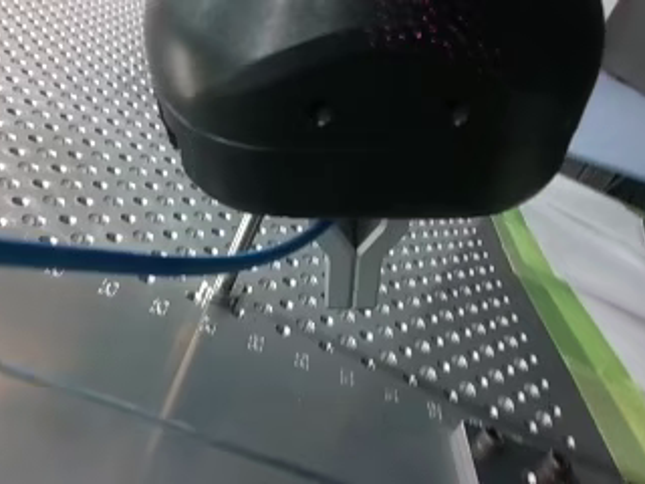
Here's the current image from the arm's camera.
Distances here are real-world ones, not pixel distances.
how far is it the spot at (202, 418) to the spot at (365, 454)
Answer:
6cm.
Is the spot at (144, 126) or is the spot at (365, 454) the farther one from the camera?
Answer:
The spot at (144, 126).
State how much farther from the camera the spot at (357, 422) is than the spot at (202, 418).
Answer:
3cm.
